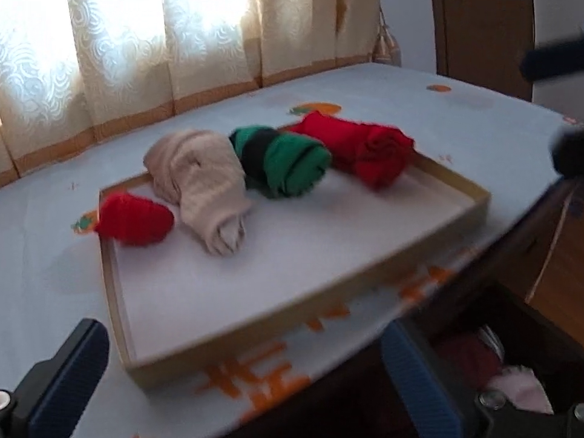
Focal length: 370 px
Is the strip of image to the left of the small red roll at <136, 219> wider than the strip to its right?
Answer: No.
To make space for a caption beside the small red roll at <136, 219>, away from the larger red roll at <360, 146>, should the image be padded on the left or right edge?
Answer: Left.
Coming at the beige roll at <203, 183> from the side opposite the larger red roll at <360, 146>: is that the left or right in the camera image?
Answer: Left.
